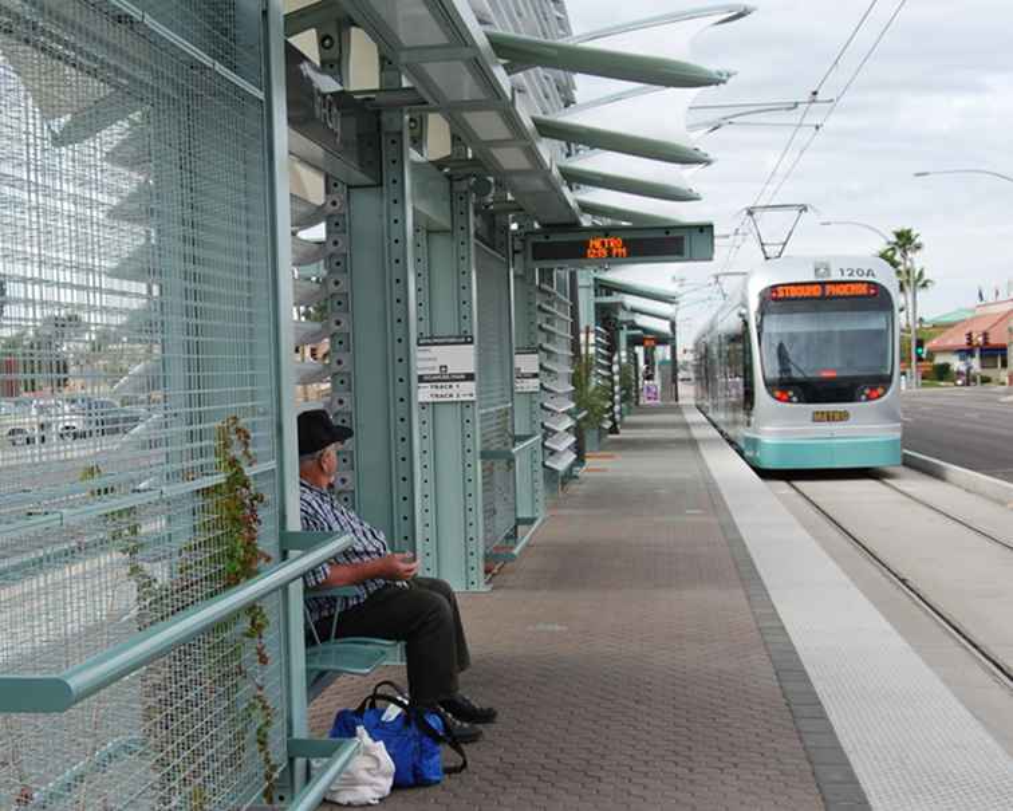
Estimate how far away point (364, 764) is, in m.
5.293
